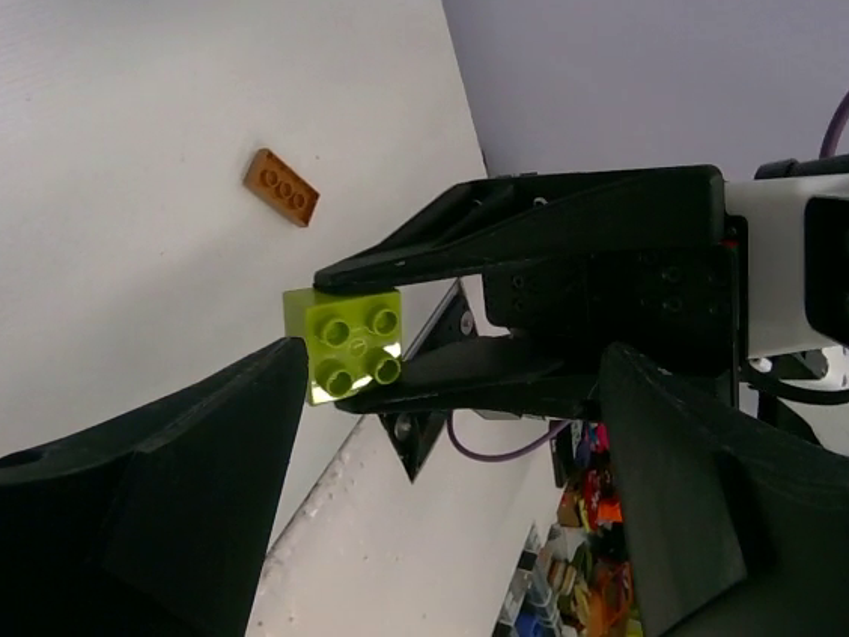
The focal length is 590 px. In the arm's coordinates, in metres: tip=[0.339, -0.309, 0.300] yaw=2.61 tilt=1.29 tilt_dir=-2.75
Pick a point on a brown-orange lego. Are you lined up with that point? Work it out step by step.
Brown-orange lego: at (271, 178)
Spot straight below the gripper: (329, 343)
Offset right in the image ~ 0.196 m (as if seen from straight overhead; perspective puts the point's pixel left of the landing spot)
Offset up in the image ~ 0.092 m
Image right, in the arm's axes = (cos(yaw), sin(yaw)) = (cos(2.61), sin(2.61)) = (-0.862, 0.507)
Image up, in the arm's axes = (-sin(yaw), cos(yaw)) = (-0.507, -0.862)
Move = offset right * image right + offset up * image up = 0.196 * (-0.862, 0.507) + 0.092 * (-0.507, -0.862) = (-0.216, 0.020) m
New position = tip + move = (0.339, -0.309) + (-0.216, 0.020) = (0.123, -0.289) m
Distance to move = sqrt((-0.216)**2 + 0.020**2) = 0.217 m
Lined up (within 0.02 m)? 0.217 >= 0.02, so no
